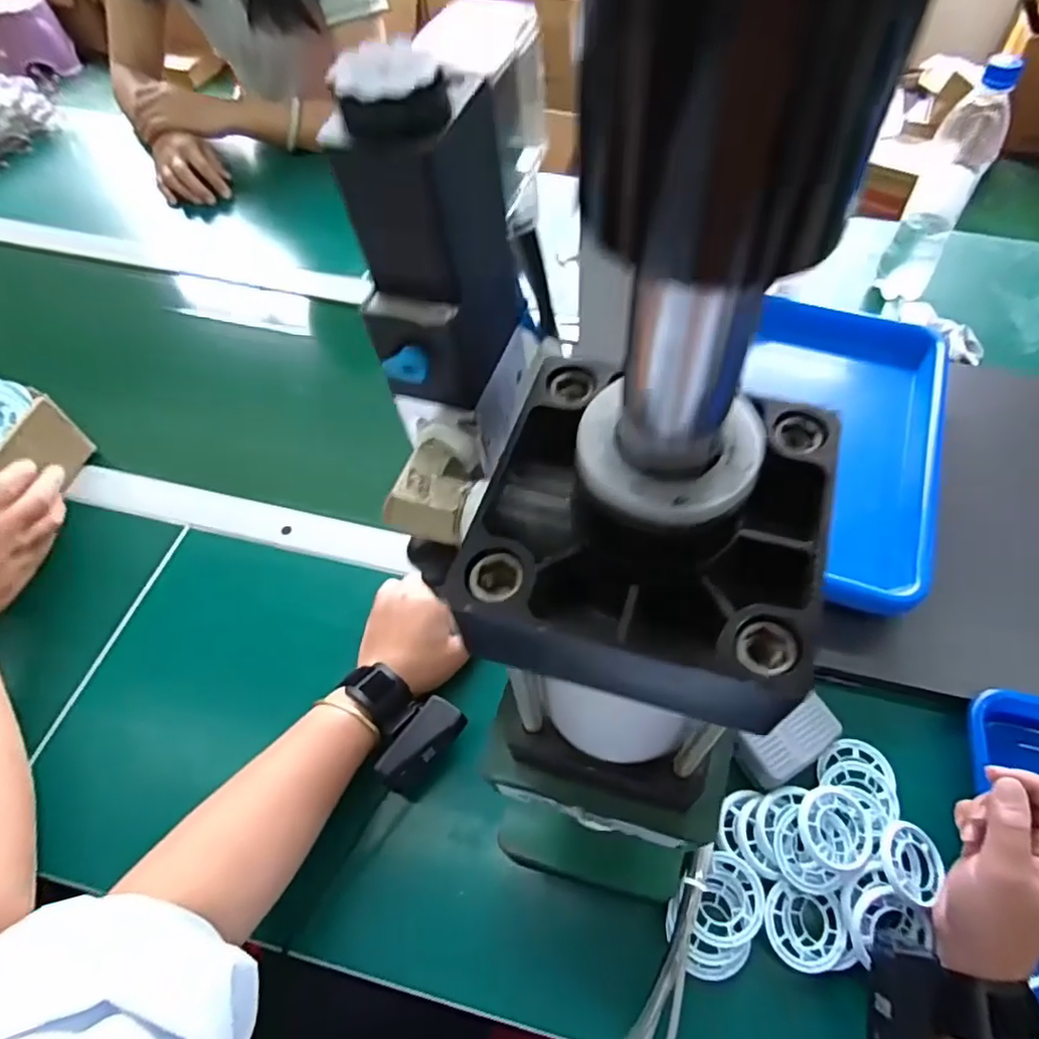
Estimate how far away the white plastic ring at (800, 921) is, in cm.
41.5
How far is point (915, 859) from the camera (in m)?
0.424
